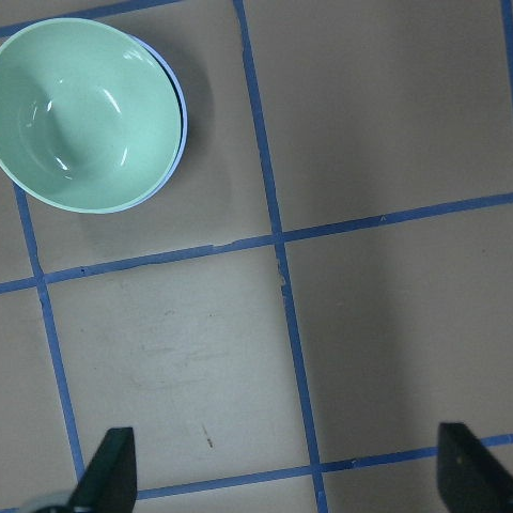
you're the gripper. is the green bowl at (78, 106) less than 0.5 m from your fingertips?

Yes.

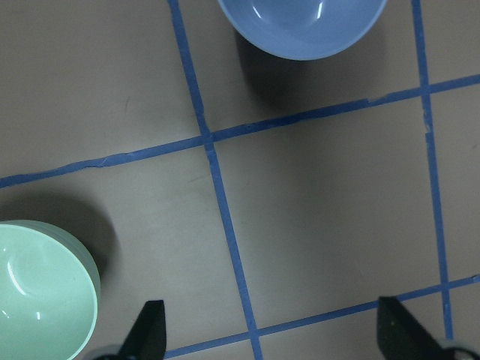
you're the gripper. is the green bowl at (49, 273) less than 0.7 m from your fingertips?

Yes.

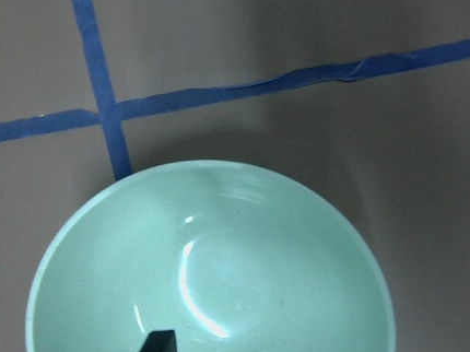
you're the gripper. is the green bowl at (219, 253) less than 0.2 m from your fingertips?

Yes.

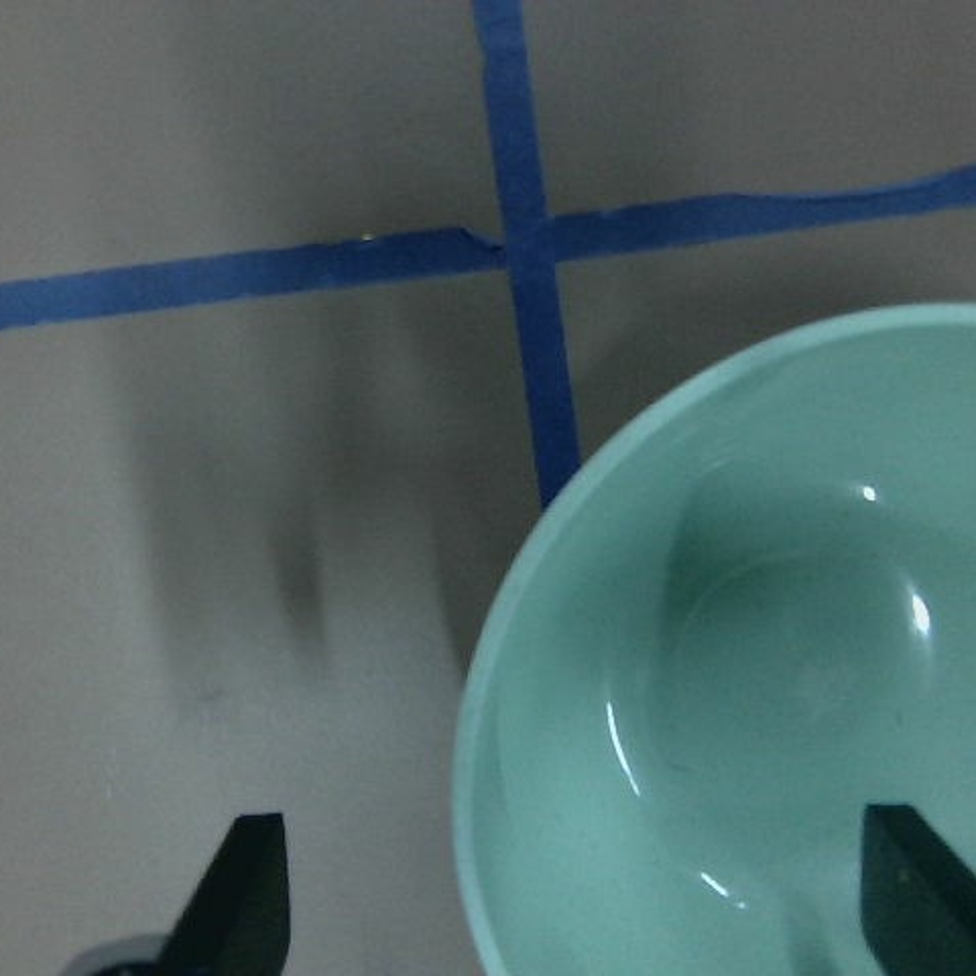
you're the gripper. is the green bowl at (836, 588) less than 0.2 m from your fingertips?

Yes.

